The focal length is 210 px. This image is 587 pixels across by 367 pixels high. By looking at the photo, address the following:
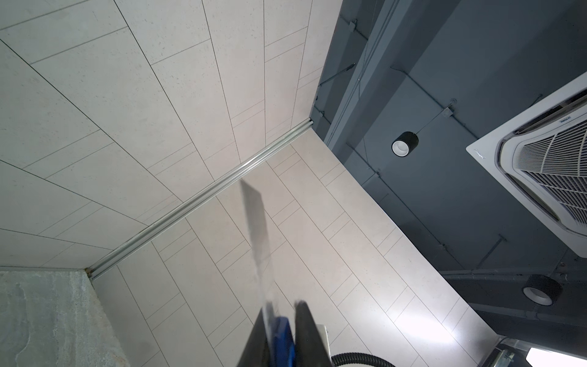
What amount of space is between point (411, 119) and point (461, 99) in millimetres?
450

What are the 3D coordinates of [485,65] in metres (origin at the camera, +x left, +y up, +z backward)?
(-1.520, 0.915, -1.539)

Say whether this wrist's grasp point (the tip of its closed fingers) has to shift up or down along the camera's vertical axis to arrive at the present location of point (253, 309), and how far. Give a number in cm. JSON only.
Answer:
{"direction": "down", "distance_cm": 30.4}

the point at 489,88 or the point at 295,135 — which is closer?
the point at 295,135

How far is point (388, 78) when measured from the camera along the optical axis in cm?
215.7

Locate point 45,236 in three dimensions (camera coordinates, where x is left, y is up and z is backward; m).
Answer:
(0.546, -0.087, -0.468)

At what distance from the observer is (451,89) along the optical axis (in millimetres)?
1779

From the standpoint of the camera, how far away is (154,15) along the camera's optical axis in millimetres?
304

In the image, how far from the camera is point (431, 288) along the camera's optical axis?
0.727 meters

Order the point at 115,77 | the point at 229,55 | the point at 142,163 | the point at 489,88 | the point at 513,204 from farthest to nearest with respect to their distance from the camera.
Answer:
1. the point at 513,204
2. the point at 489,88
3. the point at 142,163
4. the point at 229,55
5. the point at 115,77

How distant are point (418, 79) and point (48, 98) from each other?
249.4cm

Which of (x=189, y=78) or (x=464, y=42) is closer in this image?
(x=189, y=78)

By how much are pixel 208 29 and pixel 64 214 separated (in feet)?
1.603

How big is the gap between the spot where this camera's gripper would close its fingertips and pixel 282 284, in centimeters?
66.2

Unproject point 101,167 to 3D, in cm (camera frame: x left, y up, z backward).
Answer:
(38.7, 5.6, -43.5)

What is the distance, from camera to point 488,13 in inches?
55.95

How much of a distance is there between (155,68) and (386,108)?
2.529 metres

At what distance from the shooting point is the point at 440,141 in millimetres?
2022

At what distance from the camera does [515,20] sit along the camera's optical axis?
1342 mm

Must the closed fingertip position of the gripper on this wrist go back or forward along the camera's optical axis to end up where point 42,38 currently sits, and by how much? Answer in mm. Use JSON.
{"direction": "forward", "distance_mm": 159}

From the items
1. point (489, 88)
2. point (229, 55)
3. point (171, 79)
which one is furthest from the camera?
point (489, 88)

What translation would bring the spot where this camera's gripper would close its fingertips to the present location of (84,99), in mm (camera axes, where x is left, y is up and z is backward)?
(315, 195, -231)

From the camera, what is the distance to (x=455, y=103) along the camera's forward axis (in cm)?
179.1

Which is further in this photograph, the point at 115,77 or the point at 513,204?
the point at 513,204

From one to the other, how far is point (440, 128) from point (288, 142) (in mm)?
1897

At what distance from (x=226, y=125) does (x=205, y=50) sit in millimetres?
206

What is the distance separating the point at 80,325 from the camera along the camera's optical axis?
0.499 m
